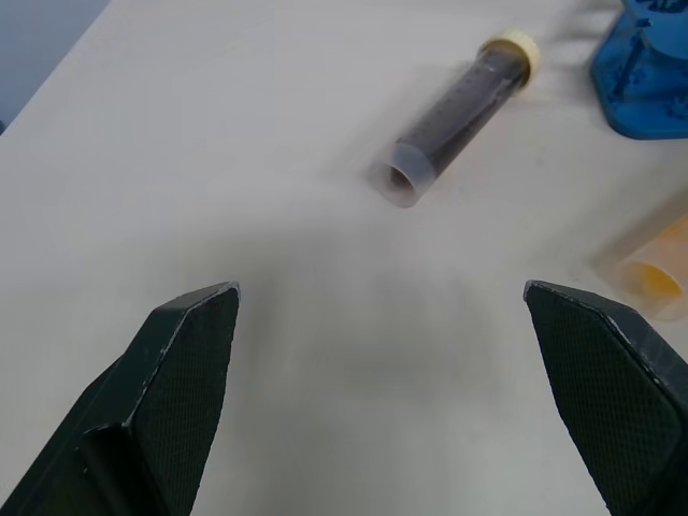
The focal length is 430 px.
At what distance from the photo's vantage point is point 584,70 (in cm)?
24.1

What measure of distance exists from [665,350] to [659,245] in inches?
5.18

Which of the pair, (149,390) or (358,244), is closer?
(149,390)

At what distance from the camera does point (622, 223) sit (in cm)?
17.9

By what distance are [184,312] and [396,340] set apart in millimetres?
94

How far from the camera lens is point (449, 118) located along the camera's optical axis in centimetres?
19.3

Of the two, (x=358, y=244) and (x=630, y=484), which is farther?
(x=358, y=244)

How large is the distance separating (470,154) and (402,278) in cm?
8.2

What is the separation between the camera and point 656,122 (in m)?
0.210

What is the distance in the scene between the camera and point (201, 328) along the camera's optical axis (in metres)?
0.079

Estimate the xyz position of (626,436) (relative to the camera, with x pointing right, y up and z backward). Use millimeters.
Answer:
(44, -28, -67)

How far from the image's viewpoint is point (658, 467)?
6.0 centimetres

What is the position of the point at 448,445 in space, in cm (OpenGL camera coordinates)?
(3.0, -5.3, -12.0)

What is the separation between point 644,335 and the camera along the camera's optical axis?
2.69 inches

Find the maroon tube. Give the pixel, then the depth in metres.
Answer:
(458,119), 0.193 metres

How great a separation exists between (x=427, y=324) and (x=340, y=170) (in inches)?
3.76

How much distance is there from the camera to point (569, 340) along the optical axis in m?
0.084

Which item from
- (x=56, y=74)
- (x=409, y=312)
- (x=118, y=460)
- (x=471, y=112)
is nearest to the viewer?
(x=118, y=460)
